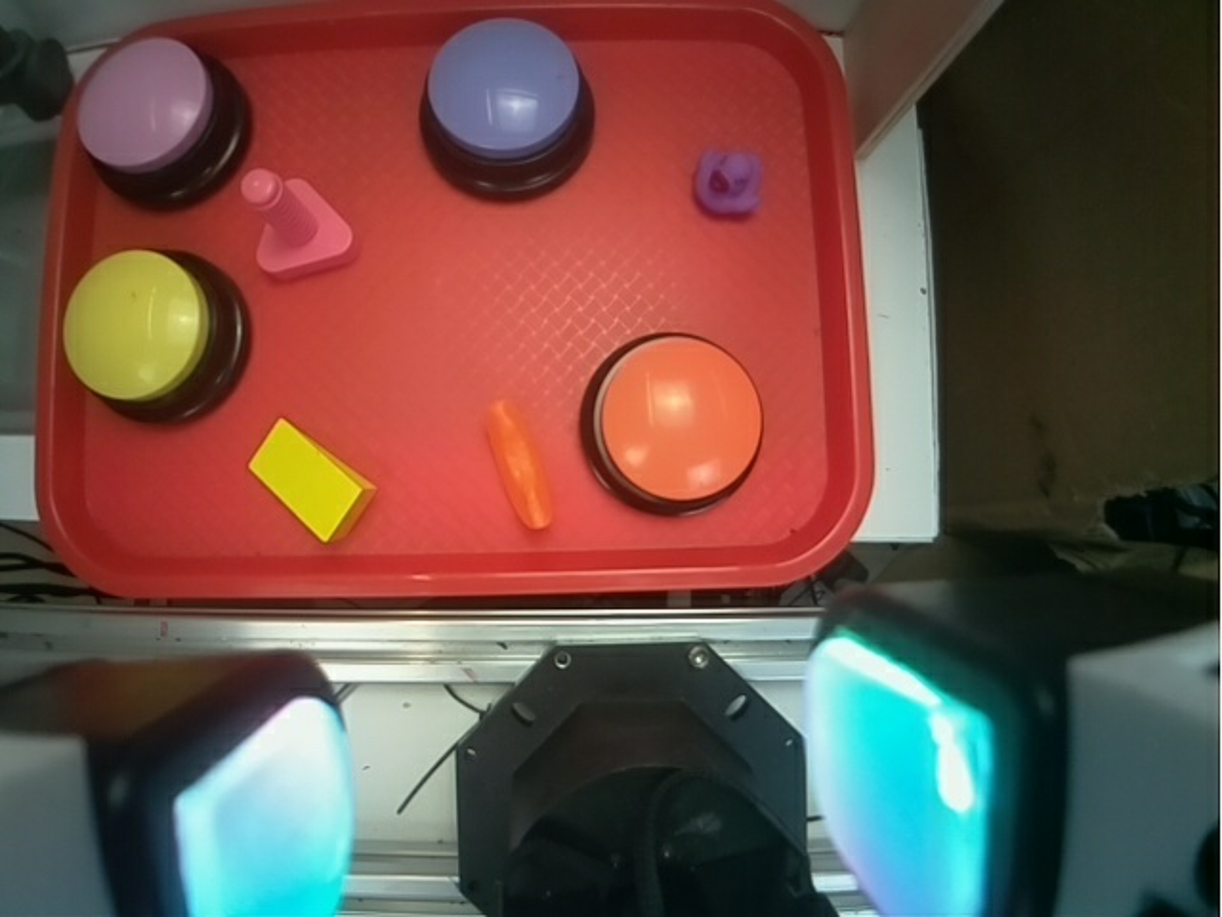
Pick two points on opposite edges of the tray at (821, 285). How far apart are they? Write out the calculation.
True span: about 40.9 cm
Edges: (42, 306), (861, 290)
Span in the image = sqrt((861 - 42)^2 + (306 - 290)^2) = 819 px
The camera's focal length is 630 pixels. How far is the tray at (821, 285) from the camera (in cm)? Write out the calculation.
Distance from the camera = focal length * true span / span in the image = 630 * 40.9 / 819 = 31.5 cm
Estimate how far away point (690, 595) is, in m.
0.309
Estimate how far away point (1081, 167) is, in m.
0.259
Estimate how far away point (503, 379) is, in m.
0.310
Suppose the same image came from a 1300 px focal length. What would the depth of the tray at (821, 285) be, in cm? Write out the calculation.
Distance from the camera = focal length * true span / span in the image = 1300 * 40.9 / 819 = 64.9 cm
